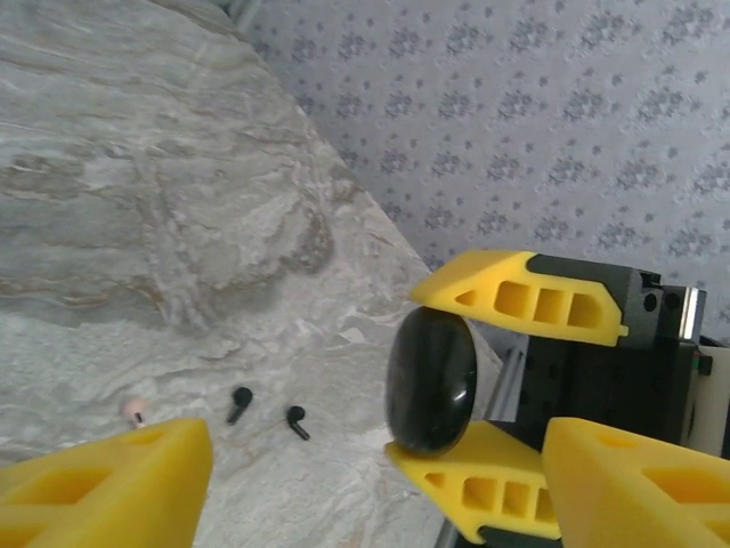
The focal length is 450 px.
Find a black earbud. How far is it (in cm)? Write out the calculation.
Location: (242, 396)
Edges: (237, 420), (244, 387)
Apparent size = sqrt((244 - 237)**2 + (420 - 387)**2) = 34 px
Real size ~ 2.7 cm
Distance from the camera = focal length * real size / apparent size = 450 * 2.7 / 34 = 35.7 cm
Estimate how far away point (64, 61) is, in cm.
43.4
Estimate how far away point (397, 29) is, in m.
0.65
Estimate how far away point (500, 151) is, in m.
0.65
